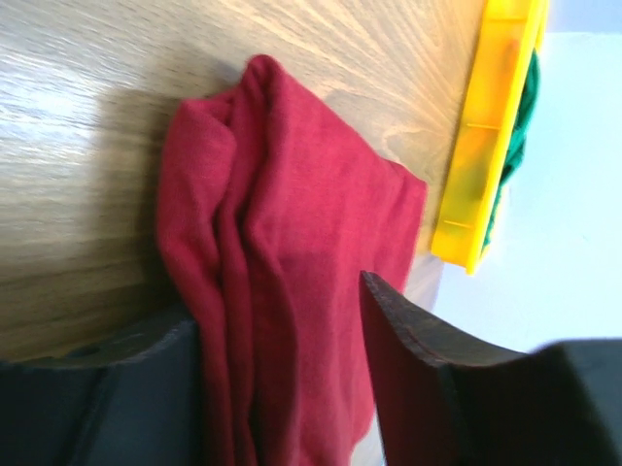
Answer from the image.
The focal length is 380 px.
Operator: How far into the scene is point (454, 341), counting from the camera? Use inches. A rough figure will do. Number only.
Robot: 3
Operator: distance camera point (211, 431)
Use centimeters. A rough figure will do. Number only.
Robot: 11
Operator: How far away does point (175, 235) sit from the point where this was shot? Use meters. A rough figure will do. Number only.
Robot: 0.10
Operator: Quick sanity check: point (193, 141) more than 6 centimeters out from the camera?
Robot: yep
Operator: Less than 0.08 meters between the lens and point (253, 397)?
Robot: nope
